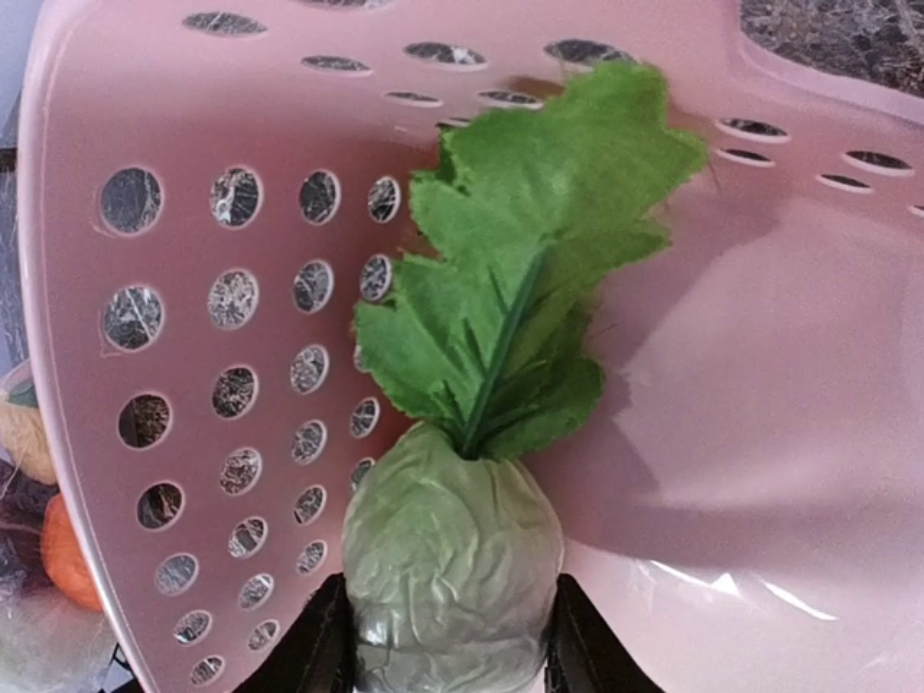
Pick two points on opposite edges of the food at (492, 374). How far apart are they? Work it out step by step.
Physical size ≈ 4.2 cm
Edge pixels: (356, 331), (593, 407)
Apparent size = √((593 − 356)² + (407 − 331)²) = 249 px
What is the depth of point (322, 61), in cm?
4.5
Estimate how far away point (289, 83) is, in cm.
5.1
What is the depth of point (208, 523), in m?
0.072
